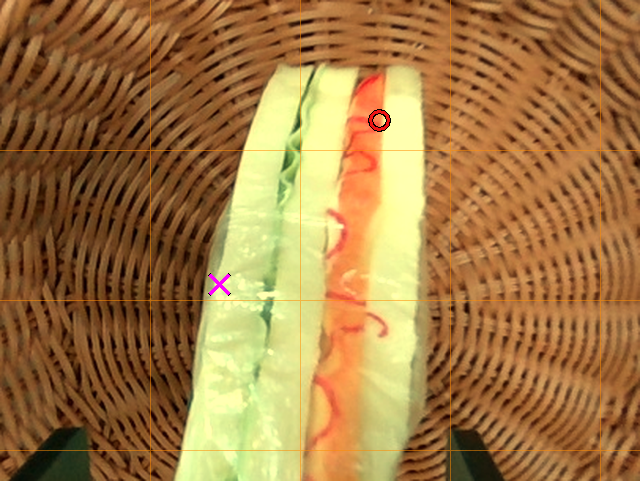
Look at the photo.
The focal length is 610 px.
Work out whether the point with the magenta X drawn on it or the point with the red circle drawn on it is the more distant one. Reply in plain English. Between the point with the magenta X drawn on it and the point with the red circle drawn on it, the more distant from the lens is the point with the red circle drawn on it.
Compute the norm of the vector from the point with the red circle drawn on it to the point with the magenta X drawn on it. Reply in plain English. Taking depth into account, the point with the red circle drawn on it and the point with the magenta X drawn on it are 67 millimeters apart.
